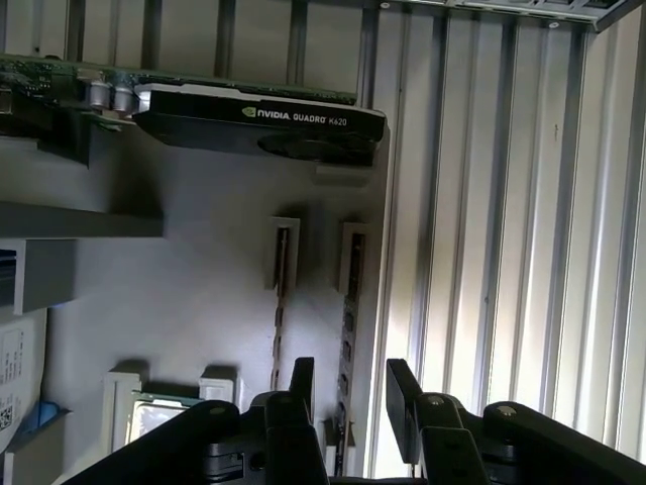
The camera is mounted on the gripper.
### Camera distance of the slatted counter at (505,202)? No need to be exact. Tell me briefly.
Depth: 223 millimetres.

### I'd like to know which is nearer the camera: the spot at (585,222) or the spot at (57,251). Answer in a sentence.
The spot at (57,251) is closer.

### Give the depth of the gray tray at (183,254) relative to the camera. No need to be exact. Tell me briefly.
Roughly 210 millimetres from the viewpoint.

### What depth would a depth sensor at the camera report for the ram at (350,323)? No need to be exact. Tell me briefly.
Roughly 206 millimetres.

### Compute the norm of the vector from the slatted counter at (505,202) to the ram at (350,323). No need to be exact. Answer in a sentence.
The distance is about 110 millimetres.

